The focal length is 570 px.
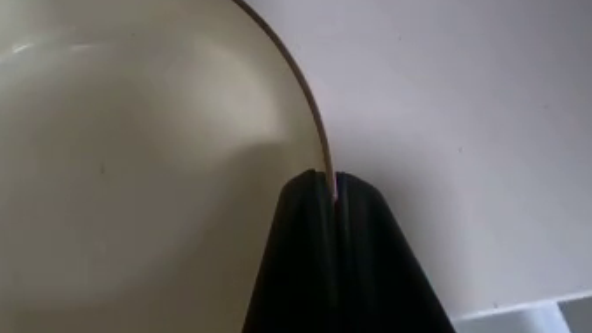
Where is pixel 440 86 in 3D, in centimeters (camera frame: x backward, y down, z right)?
(-17.7, -2.4, 4.4)

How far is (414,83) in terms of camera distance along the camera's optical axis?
0.585ft

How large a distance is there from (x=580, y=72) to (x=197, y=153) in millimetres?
117

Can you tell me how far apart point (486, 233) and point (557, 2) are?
74 millimetres

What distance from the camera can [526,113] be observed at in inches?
6.80

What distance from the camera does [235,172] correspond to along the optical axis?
170 mm

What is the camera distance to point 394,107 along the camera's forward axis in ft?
0.58

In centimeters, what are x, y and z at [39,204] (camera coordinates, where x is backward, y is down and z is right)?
(-17.8, 1.2, -8.1)

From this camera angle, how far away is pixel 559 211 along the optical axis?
16.6 cm

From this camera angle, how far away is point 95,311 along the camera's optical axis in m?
0.17

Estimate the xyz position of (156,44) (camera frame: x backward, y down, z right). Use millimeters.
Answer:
(-179, -37, -43)

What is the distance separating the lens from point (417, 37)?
0.595ft

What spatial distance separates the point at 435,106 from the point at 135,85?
0.305 feet

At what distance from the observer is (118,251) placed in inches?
6.90

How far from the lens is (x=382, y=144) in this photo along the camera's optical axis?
0.18 metres

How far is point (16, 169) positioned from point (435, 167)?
0.427 feet

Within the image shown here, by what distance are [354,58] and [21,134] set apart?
0.11 m
